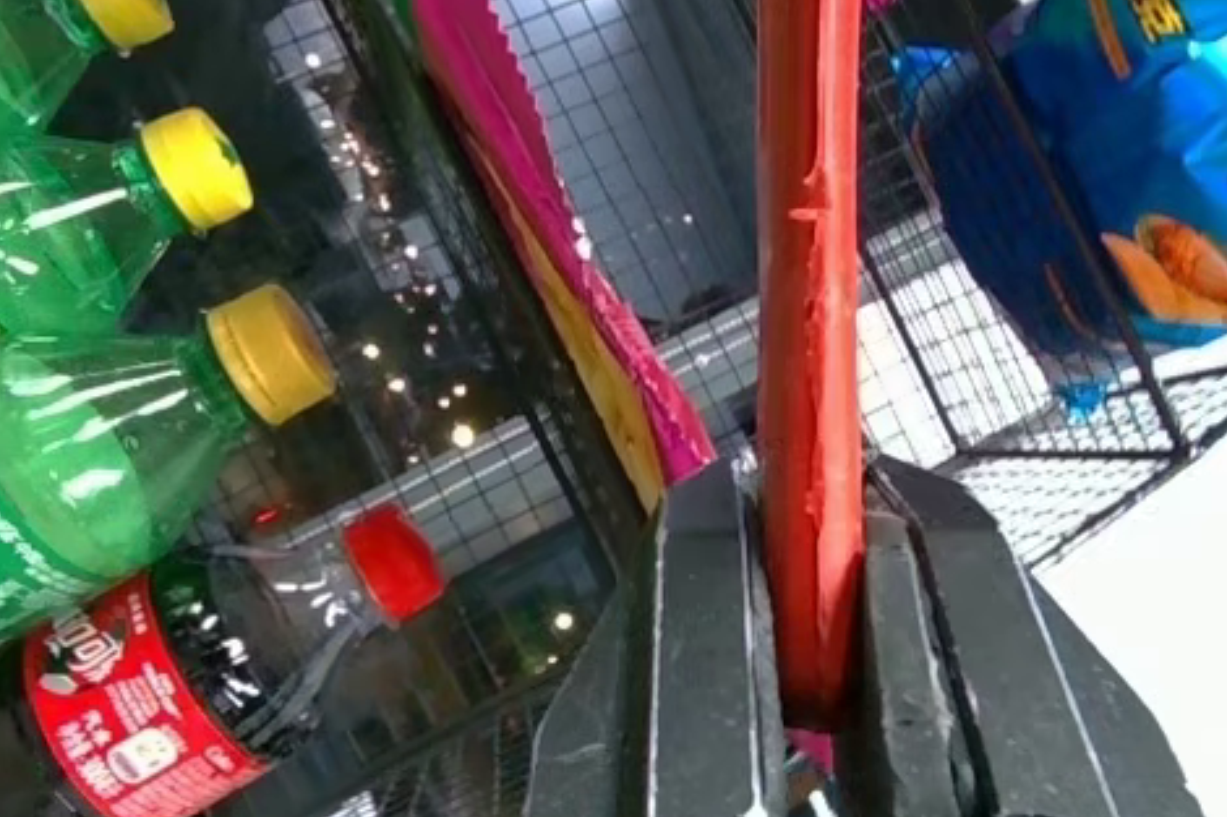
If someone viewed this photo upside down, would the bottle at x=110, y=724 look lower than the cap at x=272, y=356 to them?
No.
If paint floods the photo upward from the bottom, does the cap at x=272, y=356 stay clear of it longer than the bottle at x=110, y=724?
Yes.
